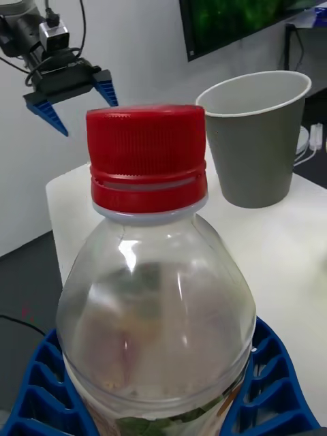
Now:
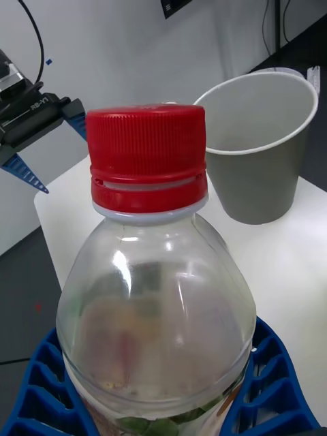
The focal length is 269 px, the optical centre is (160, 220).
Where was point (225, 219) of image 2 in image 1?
[223, 204]
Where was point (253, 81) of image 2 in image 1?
[258, 78]
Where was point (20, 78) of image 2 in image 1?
[66, 31]
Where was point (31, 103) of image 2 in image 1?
[69, 62]
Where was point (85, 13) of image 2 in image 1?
[120, 51]
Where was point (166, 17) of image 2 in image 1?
[189, 60]
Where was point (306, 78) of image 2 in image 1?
[310, 132]
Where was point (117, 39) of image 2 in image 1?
[144, 76]
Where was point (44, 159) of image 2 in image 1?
[59, 170]
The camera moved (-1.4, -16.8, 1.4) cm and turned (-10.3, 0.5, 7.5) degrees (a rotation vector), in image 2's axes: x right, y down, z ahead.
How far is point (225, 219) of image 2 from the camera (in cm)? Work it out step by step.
Match in image 1: (223, 204)
Lens distortion: small
Corrected for the turn = (223, 204) rotated by (10.3, -0.5, -7.5) degrees = (216, 146)
Parallax in y = 146 - 219 = -73 px
Pixels from centre = 146 - 220 = -74 px
Depth = (focal length * move down - pixels from centre * move ahead) / parallax = (269 * (-16.8) - (-74) * 1.4) / (-73) = (-4519.2 - (-103.6)) / (-73) = -4415.6 / (-73) = 60.5 cm
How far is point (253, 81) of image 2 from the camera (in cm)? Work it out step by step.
Match in image 1: (258, 78)
Lens distortion: small
Corrected for the turn = (258, 78) rotated by (10.3, -0.5, -7.5) degrees = (243, -4)
Parallax in y = -4 - 81 = -85 px
Pixels from centre = -4 - 220 = -224 px
Depth = (focal length * move down - pixels from centre * move ahead) / parallax = (269 * (-16.8) - (-224) * 1.4) / (-85) = (-4519.2 - (-313.6)) / (-85) = -4205.6 / (-85) = 49.5 cm
